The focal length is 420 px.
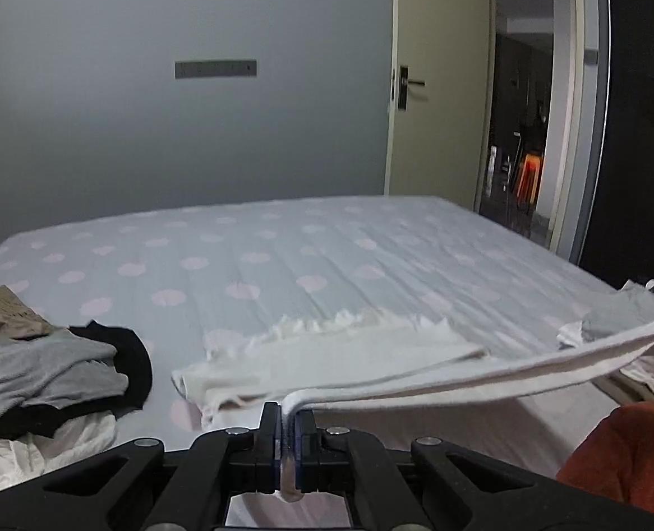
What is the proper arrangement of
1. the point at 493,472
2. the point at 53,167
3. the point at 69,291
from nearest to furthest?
the point at 493,472, the point at 69,291, the point at 53,167

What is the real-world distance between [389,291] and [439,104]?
183.0 centimetres

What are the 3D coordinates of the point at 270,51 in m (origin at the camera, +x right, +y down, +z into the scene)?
(-0.272, -1.143, 1.977)

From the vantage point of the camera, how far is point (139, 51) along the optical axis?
5.724ft

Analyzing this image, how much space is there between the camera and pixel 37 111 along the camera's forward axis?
1616mm

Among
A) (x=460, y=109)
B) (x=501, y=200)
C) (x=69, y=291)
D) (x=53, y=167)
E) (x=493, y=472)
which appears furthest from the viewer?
(x=501, y=200)

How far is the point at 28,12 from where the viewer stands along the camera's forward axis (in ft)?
4.570

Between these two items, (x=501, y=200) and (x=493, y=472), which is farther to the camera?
(x=501, y=200)

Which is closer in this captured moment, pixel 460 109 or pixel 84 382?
pixel 84 382

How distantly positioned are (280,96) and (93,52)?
1.018 metres

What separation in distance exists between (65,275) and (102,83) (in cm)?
137.1

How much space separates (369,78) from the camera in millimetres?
2155

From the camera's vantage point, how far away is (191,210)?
1.379 metres

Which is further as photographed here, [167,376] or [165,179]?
[165,179]

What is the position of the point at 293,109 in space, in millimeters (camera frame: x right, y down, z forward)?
(-165, -846, 2120)

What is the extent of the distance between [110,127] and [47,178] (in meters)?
0.422

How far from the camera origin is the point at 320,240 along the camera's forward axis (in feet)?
3.752

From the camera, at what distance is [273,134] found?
6.982 feet

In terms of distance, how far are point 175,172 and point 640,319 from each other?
203.7 cm

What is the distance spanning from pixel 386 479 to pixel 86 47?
89.29 inches

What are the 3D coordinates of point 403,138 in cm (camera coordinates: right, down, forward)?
(44.2, -73.6, 228.8)

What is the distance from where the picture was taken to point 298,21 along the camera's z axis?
6.398 feet

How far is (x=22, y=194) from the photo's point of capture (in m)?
1.729
